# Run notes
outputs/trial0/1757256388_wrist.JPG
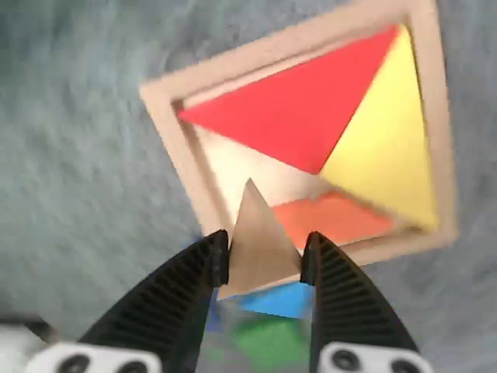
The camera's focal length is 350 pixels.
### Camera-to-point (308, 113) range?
About 6.3 inches.

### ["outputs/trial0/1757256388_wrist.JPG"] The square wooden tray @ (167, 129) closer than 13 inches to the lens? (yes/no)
Yes.

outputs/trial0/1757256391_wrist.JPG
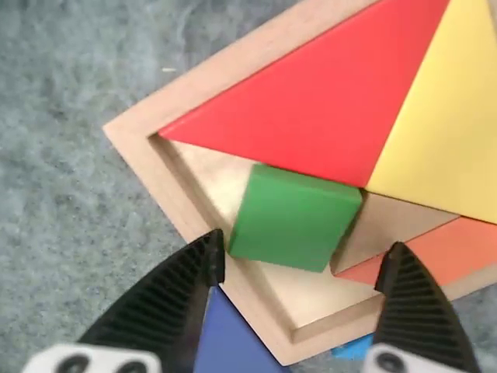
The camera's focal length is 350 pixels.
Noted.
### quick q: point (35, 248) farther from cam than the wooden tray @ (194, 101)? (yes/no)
Yes.

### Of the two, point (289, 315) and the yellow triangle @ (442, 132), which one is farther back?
Point (289, 315).

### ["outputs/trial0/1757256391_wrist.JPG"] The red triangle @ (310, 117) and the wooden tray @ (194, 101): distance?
About 1.4 inches.

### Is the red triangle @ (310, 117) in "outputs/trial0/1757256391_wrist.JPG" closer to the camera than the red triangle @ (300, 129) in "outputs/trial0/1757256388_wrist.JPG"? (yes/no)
Yes.

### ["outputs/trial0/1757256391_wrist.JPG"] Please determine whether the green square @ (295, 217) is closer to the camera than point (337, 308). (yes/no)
Yes.

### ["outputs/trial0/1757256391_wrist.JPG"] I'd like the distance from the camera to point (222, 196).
About 5.0 inches.

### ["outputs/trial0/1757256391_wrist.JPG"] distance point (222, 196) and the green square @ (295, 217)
About 1.1 inches.

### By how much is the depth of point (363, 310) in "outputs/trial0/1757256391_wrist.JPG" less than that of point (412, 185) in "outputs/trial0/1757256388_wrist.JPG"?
1.2 inches.

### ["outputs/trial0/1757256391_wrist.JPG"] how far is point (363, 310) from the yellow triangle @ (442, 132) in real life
About 3.1 inches.

